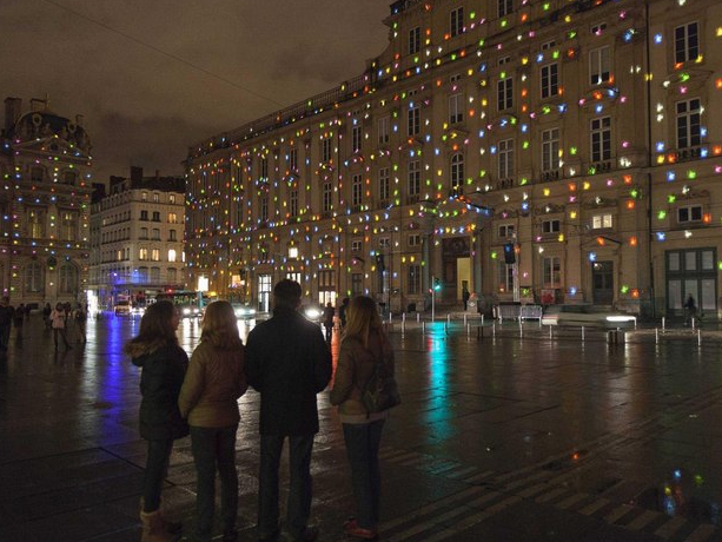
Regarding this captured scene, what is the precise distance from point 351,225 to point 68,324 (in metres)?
24.1

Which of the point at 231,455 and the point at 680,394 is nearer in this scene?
the point at 231,455

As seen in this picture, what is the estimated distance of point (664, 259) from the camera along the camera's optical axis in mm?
34565

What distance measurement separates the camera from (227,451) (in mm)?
4530

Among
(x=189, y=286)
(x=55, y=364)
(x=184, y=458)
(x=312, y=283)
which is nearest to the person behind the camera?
(x=184, y=458)

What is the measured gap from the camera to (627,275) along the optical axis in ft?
116

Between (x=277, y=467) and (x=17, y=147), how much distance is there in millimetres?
71656

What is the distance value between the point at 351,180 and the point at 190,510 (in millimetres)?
49346

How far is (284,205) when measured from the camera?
61.0m

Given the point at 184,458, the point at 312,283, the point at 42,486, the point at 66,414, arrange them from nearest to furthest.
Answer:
the point at 42,486, the point at 184,458, the point at 66,414, the point at 312,283

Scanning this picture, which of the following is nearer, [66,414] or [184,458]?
[184,458]

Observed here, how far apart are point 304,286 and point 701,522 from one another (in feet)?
177

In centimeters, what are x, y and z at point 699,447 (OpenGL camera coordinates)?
(420, -219, -746)

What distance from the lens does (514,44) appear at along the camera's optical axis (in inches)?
1618

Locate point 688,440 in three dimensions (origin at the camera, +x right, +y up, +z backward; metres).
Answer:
(4.26, -2.20, -7.81)

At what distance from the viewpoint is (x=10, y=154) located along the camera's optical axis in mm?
64496

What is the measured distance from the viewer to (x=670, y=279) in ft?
113

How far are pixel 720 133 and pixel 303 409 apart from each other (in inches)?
1401

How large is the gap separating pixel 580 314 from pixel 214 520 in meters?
31.1

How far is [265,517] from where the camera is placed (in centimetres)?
458

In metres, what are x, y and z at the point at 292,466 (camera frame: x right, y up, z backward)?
(-0.52, -1.47, -4.49)

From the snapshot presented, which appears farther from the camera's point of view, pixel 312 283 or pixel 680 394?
pixel 312 283

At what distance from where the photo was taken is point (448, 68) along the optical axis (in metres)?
45.1
